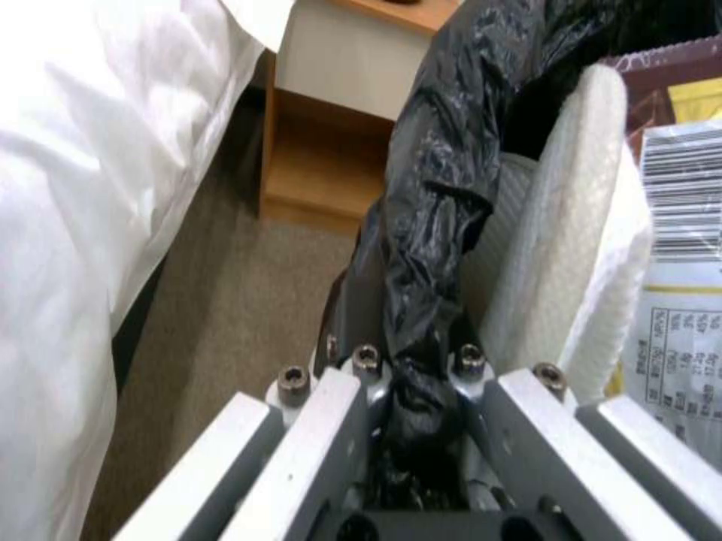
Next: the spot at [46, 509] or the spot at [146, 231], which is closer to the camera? The spot at [46, 509]
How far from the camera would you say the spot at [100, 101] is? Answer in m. 0.220 m
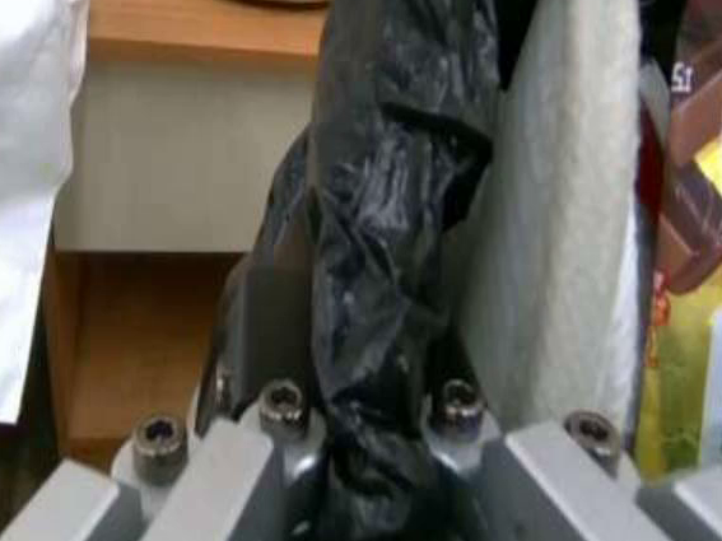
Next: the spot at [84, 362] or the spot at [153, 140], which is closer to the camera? The spot at [153, 140]
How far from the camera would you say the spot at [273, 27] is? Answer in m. 0.439 m
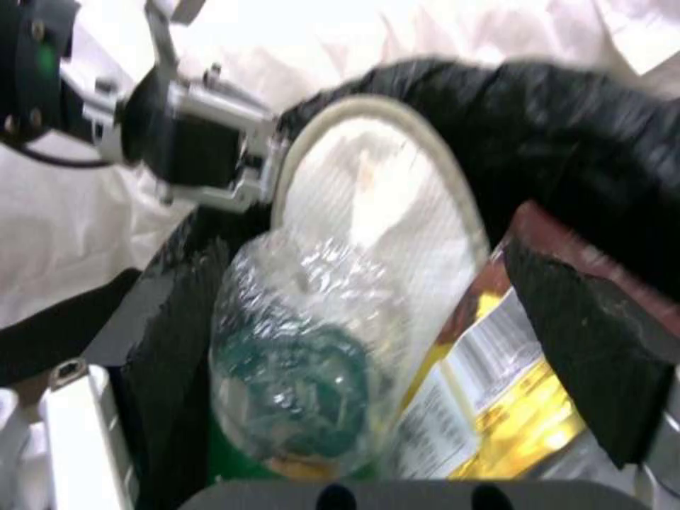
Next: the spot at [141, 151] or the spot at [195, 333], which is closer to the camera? The spot at [195, 333]
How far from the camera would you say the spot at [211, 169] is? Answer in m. 0.163 m
